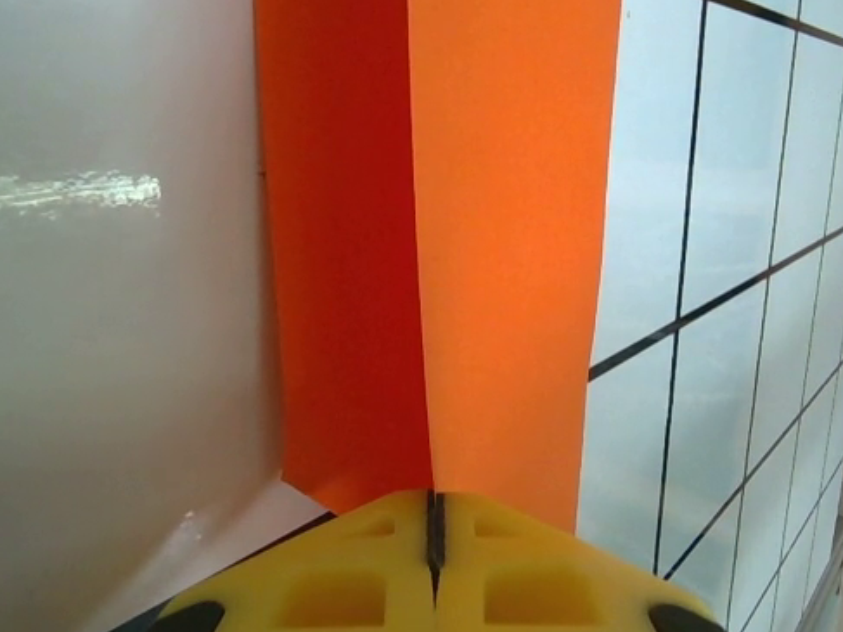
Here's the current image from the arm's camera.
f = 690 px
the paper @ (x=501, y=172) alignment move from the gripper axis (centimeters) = right by 1; up by 4
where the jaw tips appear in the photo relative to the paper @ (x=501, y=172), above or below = below
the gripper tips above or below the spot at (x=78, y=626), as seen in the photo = above
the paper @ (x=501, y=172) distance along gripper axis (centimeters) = 4
